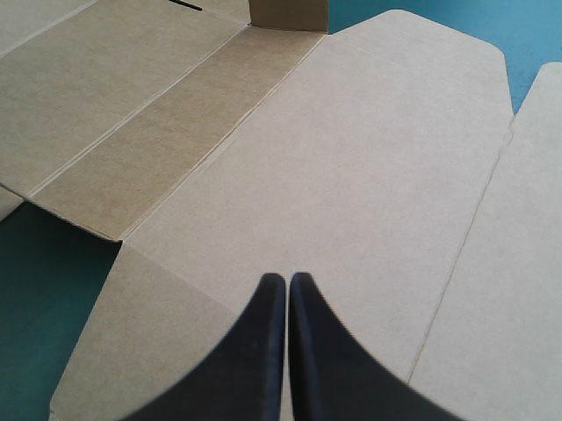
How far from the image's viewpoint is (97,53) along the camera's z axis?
1.357 feet

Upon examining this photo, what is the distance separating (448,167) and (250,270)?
173 mm

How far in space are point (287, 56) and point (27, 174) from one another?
0.811 feet

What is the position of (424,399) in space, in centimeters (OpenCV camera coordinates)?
(2.2, 3.2, 6.6)

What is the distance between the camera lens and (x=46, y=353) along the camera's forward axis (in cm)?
24.2

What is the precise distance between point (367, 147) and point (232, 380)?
293mm

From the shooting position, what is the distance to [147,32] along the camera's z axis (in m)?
0.44

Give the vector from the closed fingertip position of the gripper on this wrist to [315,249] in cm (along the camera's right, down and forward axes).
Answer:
(2.2, 0.7, 16.2)

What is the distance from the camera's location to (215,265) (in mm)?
275

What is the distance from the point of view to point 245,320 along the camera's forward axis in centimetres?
9.1

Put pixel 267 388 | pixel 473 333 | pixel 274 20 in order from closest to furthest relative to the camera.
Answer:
1. pixel 267 388
2. pixel 473 333
3. pixel 274 20

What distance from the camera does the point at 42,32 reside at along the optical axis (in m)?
0.43

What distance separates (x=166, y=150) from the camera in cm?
33.7

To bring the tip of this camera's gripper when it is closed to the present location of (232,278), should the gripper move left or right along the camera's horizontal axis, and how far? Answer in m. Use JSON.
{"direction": "left", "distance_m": 0.031}

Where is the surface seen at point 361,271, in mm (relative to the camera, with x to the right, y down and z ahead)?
(51, 52, 275)

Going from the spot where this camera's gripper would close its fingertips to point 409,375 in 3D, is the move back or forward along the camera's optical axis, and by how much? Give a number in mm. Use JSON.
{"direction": "forward", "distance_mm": 114}

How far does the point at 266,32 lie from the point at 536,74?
0.860ft

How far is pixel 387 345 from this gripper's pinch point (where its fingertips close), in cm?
14.8

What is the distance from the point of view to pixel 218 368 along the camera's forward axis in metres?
0.07

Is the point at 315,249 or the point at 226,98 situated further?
the point at 226,98

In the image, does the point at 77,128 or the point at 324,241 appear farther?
the point at 77,128

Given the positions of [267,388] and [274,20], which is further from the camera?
[274,20]

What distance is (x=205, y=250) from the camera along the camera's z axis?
0.28 m

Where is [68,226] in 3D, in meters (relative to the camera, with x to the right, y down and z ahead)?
(-0.145, 0.025, 0.300)

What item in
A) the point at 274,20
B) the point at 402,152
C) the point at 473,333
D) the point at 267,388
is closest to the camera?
the point at 267,388

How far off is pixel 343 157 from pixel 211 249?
12.7cm

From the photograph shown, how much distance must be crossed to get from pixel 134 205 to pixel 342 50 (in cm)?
25.5
